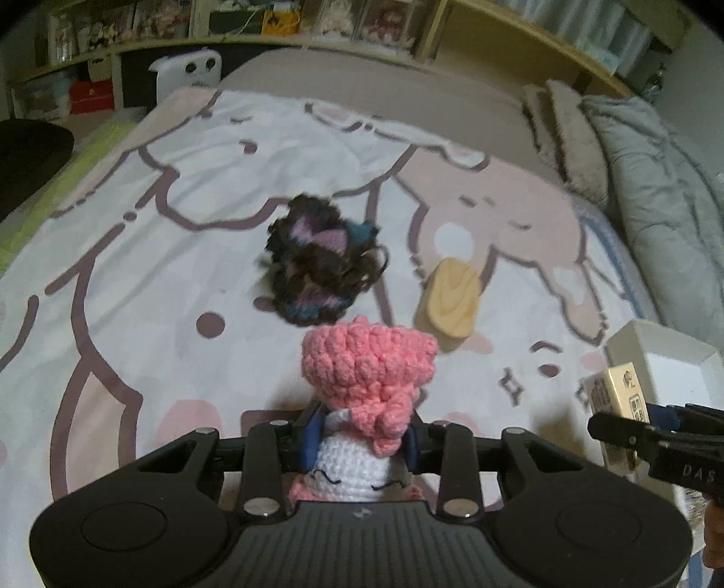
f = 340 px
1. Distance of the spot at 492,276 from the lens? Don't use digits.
thirty-three centimetres
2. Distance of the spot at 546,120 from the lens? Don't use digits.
seventy-one centimetres
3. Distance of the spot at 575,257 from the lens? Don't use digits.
forty centimetres
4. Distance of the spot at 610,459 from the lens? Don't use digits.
seventeen centimetres
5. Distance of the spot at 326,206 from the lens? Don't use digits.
twenty-three centimetres
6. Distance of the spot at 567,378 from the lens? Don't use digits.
twenty-nine centimetres
